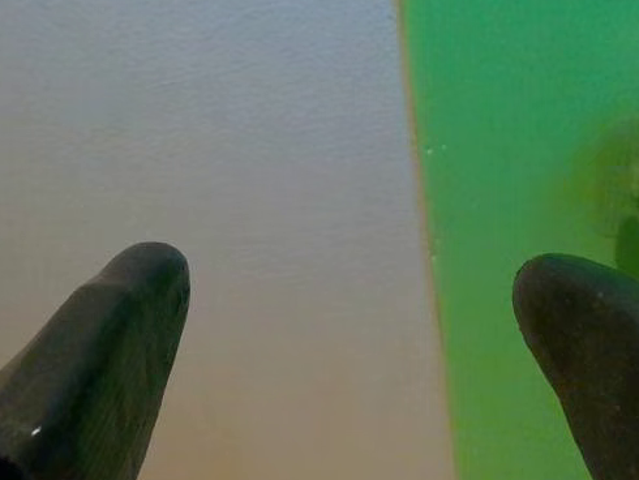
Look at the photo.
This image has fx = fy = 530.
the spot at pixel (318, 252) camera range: 29.3 cm
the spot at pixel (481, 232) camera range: 26.5 cm
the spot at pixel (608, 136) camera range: 22.6 cm
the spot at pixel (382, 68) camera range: 22.8 cm
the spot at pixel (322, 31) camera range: 22.3 cm
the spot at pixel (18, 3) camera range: 23.4 cm
